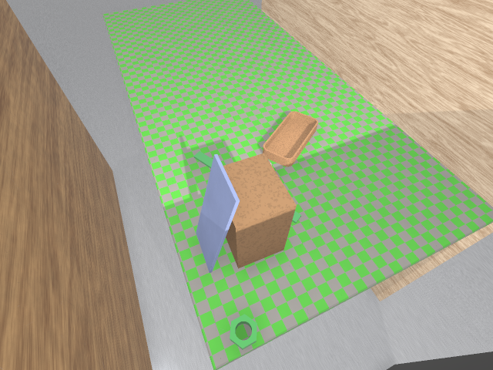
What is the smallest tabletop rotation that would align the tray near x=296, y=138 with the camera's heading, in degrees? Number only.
32

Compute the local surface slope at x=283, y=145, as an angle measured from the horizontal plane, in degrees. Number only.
0

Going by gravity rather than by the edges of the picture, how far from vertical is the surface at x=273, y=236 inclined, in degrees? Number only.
0

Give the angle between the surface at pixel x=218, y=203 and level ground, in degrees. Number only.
74

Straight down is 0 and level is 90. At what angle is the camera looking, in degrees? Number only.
37

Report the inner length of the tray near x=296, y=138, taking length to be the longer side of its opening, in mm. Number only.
153

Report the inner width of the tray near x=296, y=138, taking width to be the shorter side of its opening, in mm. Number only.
69

